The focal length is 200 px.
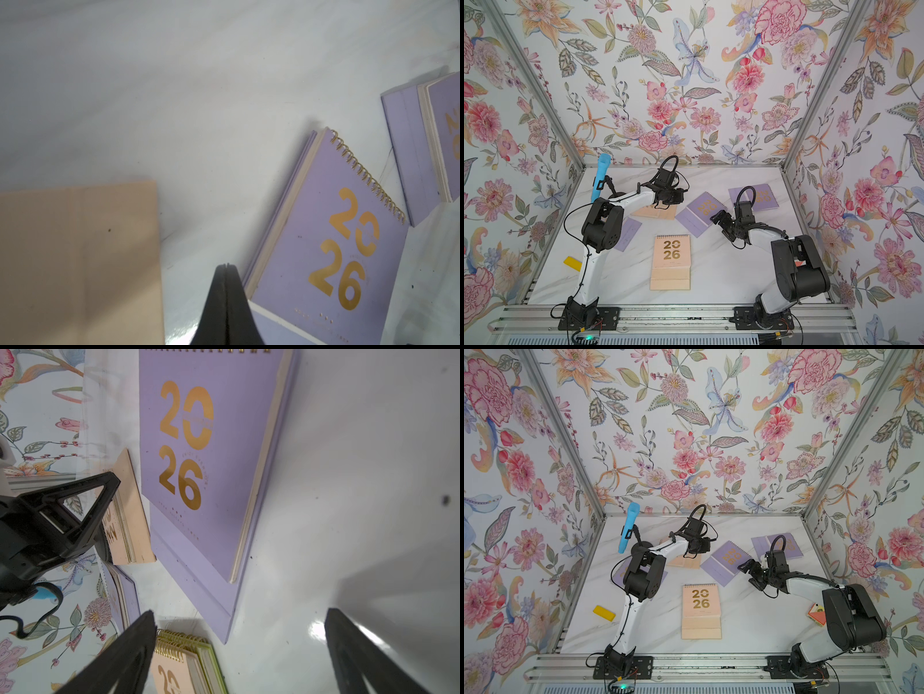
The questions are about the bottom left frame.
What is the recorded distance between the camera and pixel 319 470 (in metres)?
0.091

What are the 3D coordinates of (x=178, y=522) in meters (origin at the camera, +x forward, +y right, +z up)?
(0.201, -0.052, 0.000)

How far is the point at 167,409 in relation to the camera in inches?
6.63

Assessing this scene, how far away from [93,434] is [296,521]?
445 mm

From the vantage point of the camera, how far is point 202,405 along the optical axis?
133 millimetres

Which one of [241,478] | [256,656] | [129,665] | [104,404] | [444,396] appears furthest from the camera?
[104,404]

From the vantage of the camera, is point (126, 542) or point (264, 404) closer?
point (264, 404)

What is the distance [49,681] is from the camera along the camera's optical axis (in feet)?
1.948

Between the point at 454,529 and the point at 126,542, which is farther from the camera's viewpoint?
the point at 126,542

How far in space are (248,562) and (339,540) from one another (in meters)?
0.066

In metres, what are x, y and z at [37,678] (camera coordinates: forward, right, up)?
(0.582, -0.533, -0.407)

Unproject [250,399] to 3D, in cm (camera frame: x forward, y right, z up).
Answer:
(10.6, 1.2, 6.3)

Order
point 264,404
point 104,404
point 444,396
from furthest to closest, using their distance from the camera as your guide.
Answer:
point 104,404 > point 264,404 > point 444,396

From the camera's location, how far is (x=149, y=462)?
0.725 ft

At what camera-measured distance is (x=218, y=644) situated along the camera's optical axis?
196 millimetres

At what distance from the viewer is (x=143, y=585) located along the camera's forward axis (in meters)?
0.339

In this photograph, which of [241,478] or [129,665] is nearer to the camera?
[129,665]

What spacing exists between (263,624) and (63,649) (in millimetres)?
769

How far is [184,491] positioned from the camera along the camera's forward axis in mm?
178

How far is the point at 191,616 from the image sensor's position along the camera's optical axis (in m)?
0.225

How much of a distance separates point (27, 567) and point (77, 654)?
66.4 centimetres

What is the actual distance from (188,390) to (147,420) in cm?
8.5

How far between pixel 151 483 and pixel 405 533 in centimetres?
22.8
